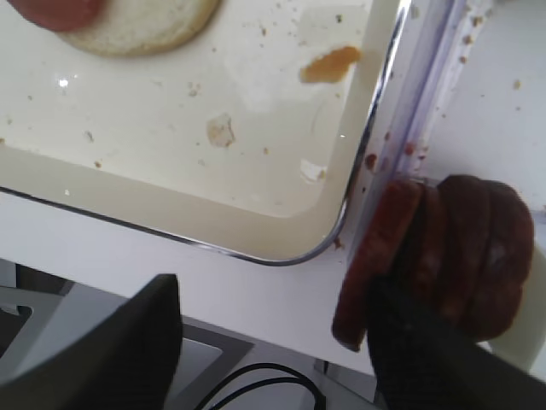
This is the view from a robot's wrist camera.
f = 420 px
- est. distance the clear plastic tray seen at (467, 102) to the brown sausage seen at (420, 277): 75mm
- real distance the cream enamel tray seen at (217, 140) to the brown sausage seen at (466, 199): 101mm
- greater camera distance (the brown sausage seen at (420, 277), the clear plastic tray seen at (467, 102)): the clear plastic tray
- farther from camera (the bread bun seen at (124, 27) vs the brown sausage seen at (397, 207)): the bread bun
